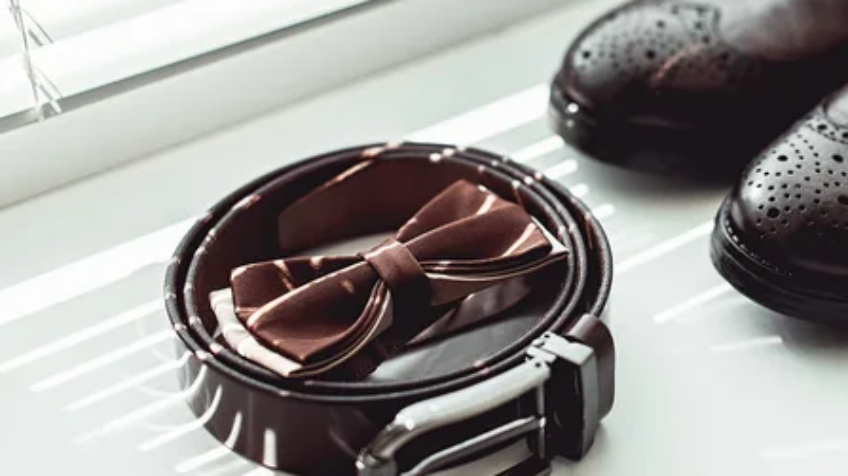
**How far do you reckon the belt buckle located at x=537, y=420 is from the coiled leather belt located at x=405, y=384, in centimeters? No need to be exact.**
Close to 4 cm.

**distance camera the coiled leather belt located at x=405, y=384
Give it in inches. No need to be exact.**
Approximately 25 in.

